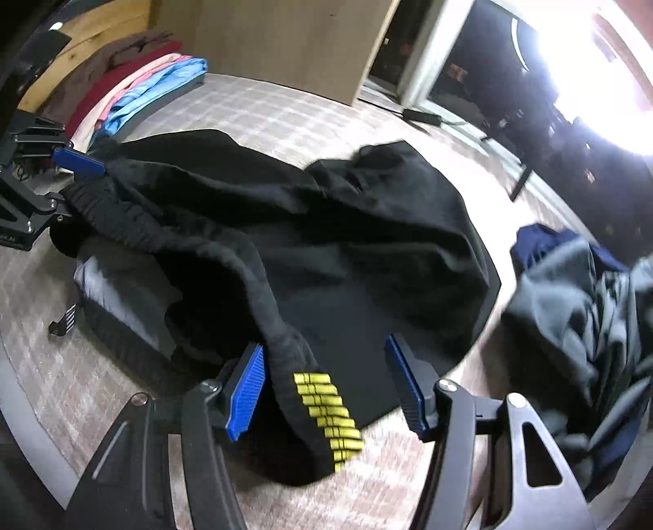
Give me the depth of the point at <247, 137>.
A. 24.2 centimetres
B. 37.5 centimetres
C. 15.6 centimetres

A. 24.2 centimetres

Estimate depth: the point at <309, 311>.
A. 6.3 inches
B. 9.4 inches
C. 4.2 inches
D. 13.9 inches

A. 6.3 inches

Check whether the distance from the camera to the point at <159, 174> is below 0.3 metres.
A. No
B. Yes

B. Yes

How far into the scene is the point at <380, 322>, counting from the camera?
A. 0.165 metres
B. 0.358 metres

A. 0.165 metres

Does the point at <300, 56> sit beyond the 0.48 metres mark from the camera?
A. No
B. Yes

A. No

